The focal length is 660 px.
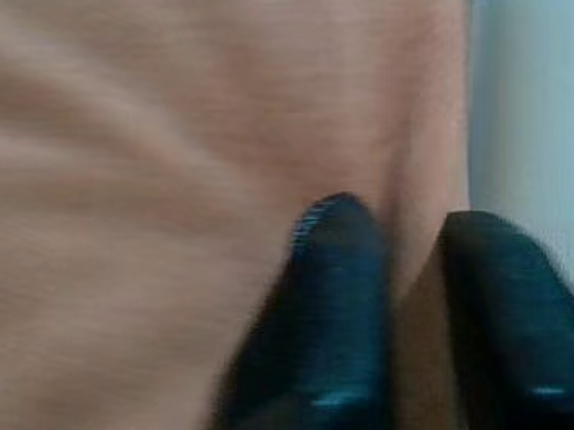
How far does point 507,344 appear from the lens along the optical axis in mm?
65

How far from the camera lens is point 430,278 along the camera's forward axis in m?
0.09

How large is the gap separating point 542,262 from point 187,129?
0.05 meters

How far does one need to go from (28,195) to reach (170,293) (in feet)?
0.07

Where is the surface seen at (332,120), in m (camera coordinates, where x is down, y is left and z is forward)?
(-0.015, -0.007, 0.103)

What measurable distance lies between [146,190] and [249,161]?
0.052 ft

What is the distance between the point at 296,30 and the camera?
0.338 ft

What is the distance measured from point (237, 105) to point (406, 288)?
3.7cm

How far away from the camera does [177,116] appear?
0.10 meters

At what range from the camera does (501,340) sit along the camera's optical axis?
2.57 inches

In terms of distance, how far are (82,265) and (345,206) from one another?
0.03 m

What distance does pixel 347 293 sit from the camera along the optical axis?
0.235 feet

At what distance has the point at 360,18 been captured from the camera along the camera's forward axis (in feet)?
0.35

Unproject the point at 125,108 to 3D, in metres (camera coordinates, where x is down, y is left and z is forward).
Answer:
(-0.015, 0.022, 0.094)

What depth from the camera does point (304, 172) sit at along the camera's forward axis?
0.10m

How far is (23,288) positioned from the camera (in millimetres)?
83

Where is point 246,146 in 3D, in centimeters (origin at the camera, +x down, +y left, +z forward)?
(-1.0, 0.6, 10.0)

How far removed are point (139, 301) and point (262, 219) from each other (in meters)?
0.02
